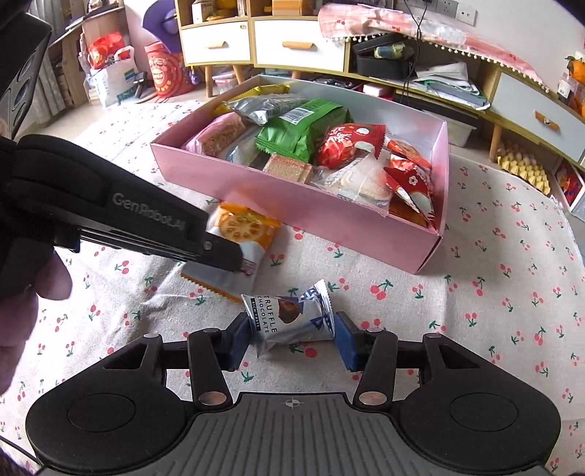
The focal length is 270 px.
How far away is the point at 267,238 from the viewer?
0.194 meters

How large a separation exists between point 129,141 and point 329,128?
0.275 meters

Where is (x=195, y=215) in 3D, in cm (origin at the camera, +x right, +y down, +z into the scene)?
(-3.5, -1.3, 9.2)

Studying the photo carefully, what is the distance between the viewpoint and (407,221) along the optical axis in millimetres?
155

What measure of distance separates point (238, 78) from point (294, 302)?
3.973ft

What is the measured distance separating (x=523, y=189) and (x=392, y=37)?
0.738 m

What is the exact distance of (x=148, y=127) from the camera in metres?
0.327

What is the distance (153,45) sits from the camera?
0.977 meters

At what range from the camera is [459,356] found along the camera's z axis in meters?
0.071

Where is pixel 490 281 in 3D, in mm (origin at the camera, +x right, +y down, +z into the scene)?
(158, 23, 177)

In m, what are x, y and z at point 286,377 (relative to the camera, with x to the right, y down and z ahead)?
(-0.004, 0.070, 0.143)

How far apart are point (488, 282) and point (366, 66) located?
0.891 m

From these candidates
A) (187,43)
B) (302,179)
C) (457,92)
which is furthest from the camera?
(187,43)

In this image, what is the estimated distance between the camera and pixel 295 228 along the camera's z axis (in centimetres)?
20.8

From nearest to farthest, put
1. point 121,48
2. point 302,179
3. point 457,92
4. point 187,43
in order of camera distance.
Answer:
point 302,179, point 457,92, point 187,43, point 121,48

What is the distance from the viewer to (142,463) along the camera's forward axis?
3.3cm

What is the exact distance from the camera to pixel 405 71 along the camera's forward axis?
72.9 centimetres

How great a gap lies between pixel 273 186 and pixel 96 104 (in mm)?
2113

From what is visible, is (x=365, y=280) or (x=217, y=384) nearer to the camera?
(x=217, y=384)

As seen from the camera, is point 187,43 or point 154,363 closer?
point 154,363

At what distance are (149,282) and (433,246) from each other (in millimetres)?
195

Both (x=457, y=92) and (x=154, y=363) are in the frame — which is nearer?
(x=154, y=363)

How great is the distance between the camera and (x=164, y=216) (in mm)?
82
